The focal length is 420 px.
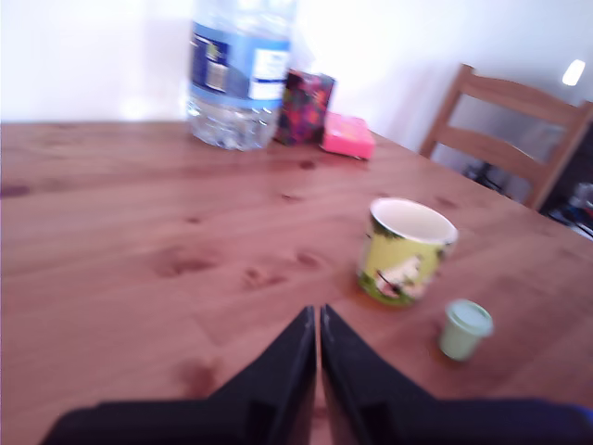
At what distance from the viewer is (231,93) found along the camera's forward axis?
640 mm

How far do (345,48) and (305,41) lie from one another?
11.2cm

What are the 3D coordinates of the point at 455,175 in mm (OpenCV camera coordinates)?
(299, -97, 803)

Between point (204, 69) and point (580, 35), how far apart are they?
4.978 ft

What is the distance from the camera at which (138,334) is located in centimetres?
31.7

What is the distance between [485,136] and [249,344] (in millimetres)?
919

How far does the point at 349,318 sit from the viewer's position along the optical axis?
0.382 metres

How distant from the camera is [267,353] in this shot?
97 millimetres

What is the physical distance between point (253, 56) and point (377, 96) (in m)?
0.512

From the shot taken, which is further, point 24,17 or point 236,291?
point 24,17

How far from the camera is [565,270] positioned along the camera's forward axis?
0.548 metres

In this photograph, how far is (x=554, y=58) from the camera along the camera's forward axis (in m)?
1.479

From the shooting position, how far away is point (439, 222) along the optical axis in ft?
1.382

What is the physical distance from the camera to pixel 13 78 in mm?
585

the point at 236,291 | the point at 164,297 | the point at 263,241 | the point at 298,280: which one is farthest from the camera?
the point at 263,241

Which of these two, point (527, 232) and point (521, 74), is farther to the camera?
point (521, 74)

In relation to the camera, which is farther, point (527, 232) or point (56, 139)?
point (527, 232)

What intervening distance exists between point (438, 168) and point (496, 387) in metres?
0.552

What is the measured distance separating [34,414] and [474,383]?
12.37 inches

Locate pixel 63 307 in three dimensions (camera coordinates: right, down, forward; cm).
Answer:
(-18.3, 6.3, 32.6)

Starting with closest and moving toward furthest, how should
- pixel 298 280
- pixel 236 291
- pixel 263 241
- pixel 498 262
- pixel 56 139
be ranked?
pixel 236 291
pixel 298 280
pixel 263 241
pixel 498 262
pixel 56 139

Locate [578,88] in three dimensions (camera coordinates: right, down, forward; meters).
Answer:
(1.055, -0.521, 1.584)

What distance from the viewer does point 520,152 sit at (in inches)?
37.96
